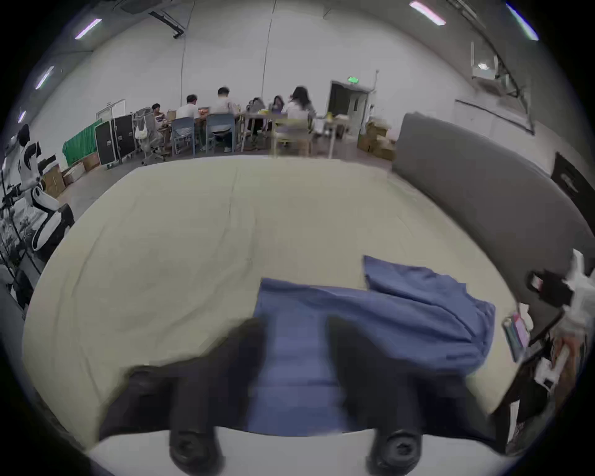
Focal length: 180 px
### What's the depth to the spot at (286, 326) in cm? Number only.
20.9

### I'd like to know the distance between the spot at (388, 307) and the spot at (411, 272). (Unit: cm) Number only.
15.0

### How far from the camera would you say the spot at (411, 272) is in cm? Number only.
38.1

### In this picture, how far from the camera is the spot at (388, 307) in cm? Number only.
29.2

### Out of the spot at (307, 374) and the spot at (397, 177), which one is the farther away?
spot at (397, 177)

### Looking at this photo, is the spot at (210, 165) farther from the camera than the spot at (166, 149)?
No.

